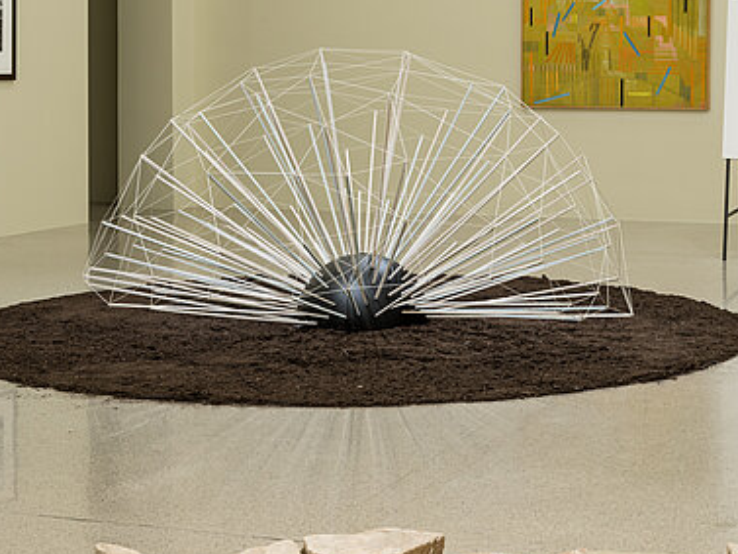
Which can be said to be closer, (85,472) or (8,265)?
(85,472)

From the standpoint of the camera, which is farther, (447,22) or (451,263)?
(447,22)

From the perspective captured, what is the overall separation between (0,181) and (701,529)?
6.51m

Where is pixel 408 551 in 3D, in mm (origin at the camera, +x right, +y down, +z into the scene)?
(67, 455, 2722)

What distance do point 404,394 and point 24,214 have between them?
5278 mm

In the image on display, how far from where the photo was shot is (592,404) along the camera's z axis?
4290 millimetres

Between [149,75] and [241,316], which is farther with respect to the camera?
[149,75]

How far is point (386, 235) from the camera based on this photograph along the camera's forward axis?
5981 millimetres

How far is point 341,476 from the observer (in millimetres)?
3579

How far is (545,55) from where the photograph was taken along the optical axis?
982 centimetres

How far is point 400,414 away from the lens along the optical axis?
420cm

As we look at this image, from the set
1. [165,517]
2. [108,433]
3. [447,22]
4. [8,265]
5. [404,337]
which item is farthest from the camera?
[447,22]

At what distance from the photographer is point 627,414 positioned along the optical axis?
4164 mm

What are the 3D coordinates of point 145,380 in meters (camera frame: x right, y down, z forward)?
(-0.62, 0.29, 4.58)

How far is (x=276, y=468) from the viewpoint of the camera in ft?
12.0

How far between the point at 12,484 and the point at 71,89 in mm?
6245

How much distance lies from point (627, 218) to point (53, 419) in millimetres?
6032

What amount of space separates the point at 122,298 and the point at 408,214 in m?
1.36

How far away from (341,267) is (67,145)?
14.8ft

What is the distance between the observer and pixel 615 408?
424cm

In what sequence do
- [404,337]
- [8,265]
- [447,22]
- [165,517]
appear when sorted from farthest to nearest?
1. [447,22]
2. [8,265]
3. [404,337]
4. [165,517]

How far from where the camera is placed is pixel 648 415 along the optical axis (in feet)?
13.6

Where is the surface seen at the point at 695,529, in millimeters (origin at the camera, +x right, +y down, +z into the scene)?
(637, 492, 3135)
